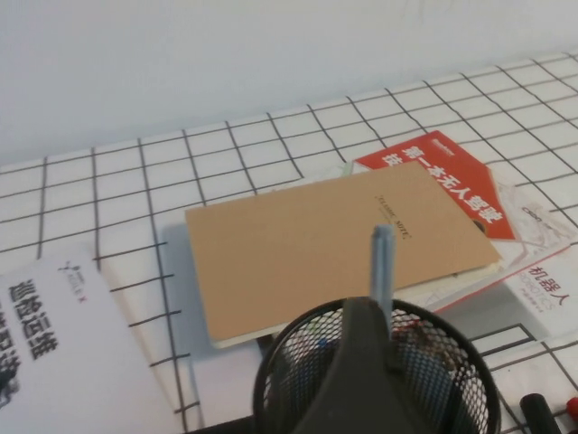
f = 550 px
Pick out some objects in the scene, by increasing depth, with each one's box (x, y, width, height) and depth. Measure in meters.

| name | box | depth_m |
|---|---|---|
| black mesh pen holder | [253, 300, 247, 134] | 0.224 |
| black marker pen | [520, 393, 42, 41] | 0.315 |
| white paper booklet | [0, 249, 179, 185] | 0.380 |
| white paper booklet | [505, 251, 73, 88] | 0.402 |
| brown notebook | [186, 163, 313, 180] | 0.406 |
| red and white book | [287, 131, 289, 180] | 0.422 |

